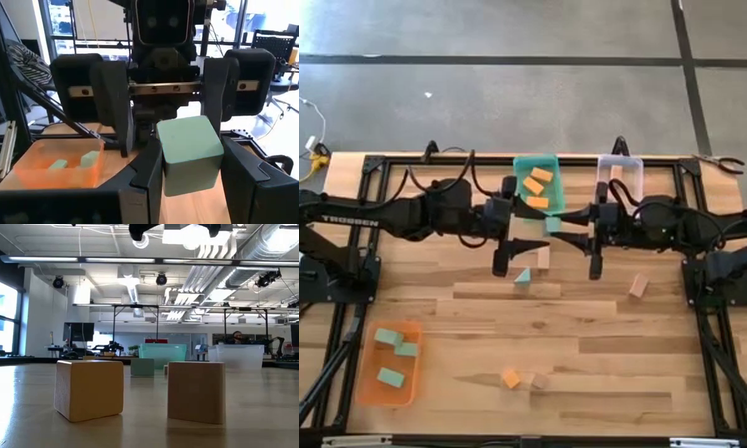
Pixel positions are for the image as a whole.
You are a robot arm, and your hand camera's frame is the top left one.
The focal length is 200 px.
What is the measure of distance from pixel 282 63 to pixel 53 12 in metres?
3.306

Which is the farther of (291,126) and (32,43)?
(32,43)

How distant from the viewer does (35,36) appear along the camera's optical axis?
309.0 cm

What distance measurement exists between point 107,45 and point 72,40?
697 millimetres

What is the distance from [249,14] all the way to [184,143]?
397.0 centimetres

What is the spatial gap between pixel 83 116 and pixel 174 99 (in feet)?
0.292

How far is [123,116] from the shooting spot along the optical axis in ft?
0.503

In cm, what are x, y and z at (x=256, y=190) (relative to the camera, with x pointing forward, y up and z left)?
(5.8, -2.4, -3.2)

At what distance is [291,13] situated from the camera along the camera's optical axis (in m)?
3.285

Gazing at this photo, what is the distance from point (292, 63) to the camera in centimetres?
230.6

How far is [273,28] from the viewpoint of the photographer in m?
2.066

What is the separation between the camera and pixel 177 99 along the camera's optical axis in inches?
7.30

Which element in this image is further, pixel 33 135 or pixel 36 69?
pixel 36 69

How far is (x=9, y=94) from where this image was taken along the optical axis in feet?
1.857

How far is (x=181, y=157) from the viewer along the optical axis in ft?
0.287

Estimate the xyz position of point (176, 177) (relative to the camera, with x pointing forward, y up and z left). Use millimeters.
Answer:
(94, -31, -13)

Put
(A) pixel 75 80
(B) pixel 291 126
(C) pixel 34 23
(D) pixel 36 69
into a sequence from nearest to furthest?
1. (A) pixel 75 80
2. (D) pixel 36 69
3. (B) pixel 291 126
4. (C) pixel 34 23

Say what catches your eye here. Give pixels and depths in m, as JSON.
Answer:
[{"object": "cube", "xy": [189, 155], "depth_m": 0.088}]
